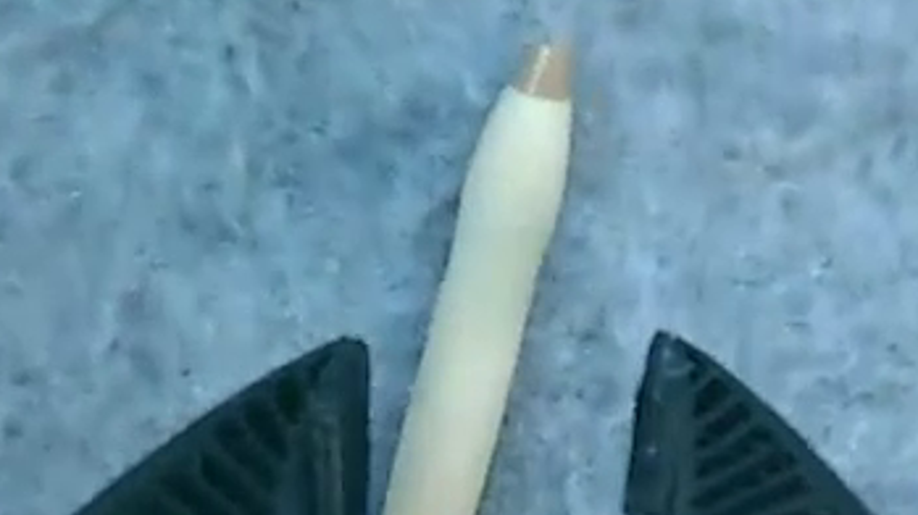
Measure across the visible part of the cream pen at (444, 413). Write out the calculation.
Actual size: about 1.1 cm
Endpoints: (409, 404), (497, 428)
Size in pixels = sqrt((497 - 409)^2 + (428 - 404)^2) = 91 px
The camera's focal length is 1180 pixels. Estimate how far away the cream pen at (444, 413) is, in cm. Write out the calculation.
Distance from the camera = focal length * actual size / size in pixels = 1180 * 1.1 / 91 = 14.3 cm
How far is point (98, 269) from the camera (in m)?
0.146
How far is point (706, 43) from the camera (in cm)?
13.0
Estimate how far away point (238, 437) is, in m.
0.109
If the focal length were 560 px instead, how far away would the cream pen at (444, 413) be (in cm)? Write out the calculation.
Distance from the camera = focal length * actual size / size in pixels = 560 * 1.1 / 91 = 6.8 cm
